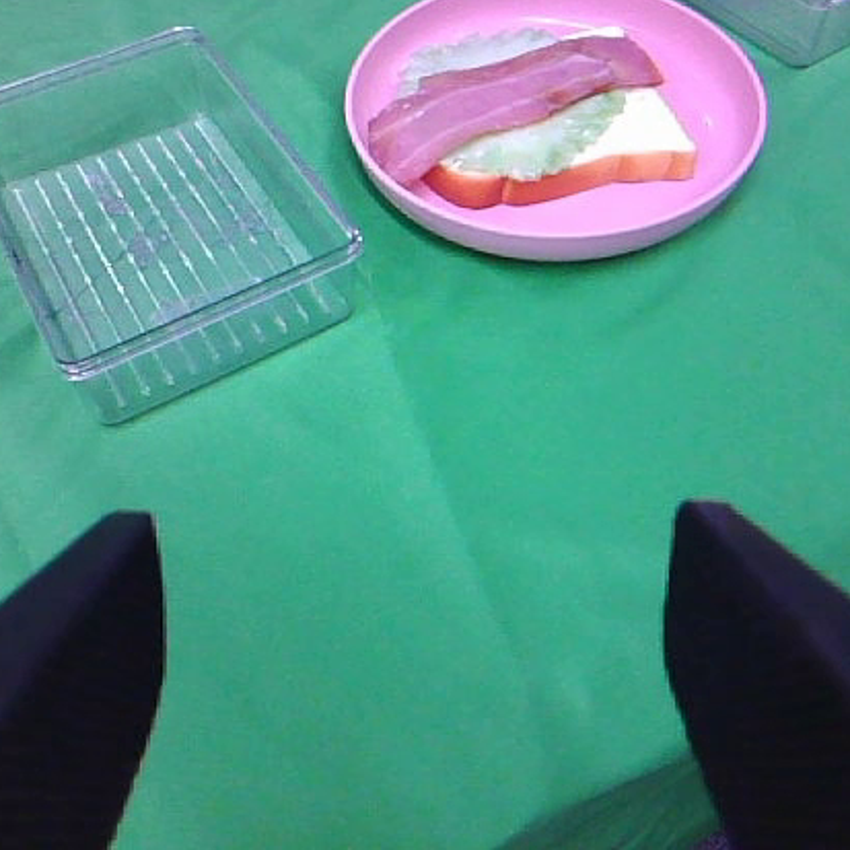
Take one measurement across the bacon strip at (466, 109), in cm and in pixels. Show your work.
True size: about 15.8 cm
Edges: (369, 148), (637, 43)
Size in pixels = sqrt((637 - 369)^2 + (148 - 43)^2) = 288 px
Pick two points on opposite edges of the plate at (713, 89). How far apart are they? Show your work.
True size: about 20.7 cm
Edges: (346, 117), (766, 117)
Size in pixels = 766 - 346 = 420 px
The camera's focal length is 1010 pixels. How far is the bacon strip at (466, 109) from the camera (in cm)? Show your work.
Distance = focal length * true size / size in pixels = 1010 * 15.8 / 288 = 55.4 cm
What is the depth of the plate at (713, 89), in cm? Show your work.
Distance = focal length * true size / size in pixels = 1010 * 20.7 / 420 = 49.8 cm
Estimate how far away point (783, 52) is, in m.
0.576
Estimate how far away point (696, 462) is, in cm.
40.9
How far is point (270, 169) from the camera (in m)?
0.502
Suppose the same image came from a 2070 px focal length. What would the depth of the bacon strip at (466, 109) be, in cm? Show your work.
Distance = focal length * true size / size in pixels = 2070 * 15.8 / 288 = 113.6 cm
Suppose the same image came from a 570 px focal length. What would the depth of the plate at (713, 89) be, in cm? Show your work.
Distance = focal length * true size / size in pixels = 570 * 20.7 / 420 = 28.1 cm
